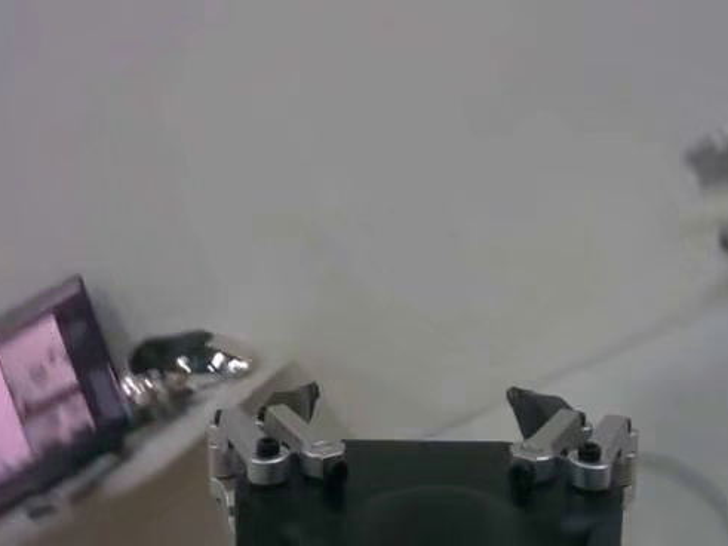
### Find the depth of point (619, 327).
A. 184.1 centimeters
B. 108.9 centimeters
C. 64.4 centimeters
C

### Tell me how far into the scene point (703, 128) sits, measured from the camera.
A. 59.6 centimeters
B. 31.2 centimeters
A

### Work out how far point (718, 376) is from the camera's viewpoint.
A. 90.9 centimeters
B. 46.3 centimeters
B

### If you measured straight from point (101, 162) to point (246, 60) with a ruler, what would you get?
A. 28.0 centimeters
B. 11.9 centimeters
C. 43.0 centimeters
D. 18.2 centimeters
A

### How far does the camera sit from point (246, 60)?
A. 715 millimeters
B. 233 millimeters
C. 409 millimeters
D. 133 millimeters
A

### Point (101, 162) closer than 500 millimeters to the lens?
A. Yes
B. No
B

